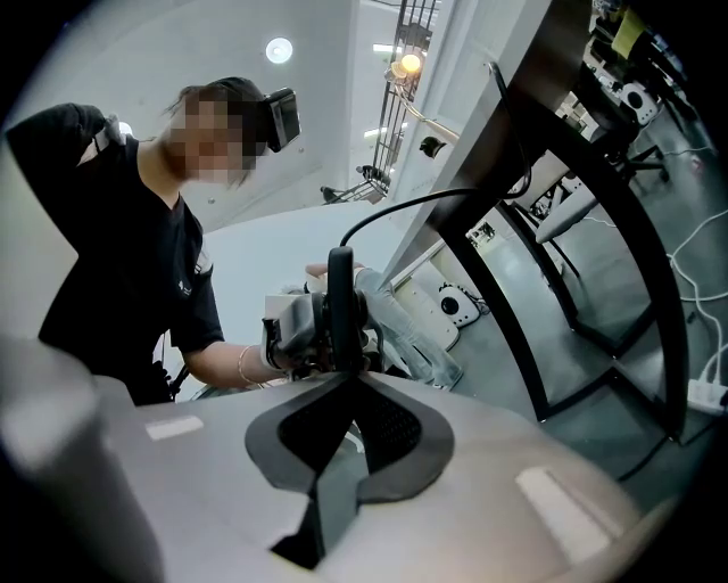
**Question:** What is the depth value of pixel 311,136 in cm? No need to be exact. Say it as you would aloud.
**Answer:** four hundred twenty-one centimetres

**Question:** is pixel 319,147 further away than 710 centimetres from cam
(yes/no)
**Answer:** no

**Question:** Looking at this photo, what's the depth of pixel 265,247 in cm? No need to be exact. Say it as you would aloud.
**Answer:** two hundred eight centimetres

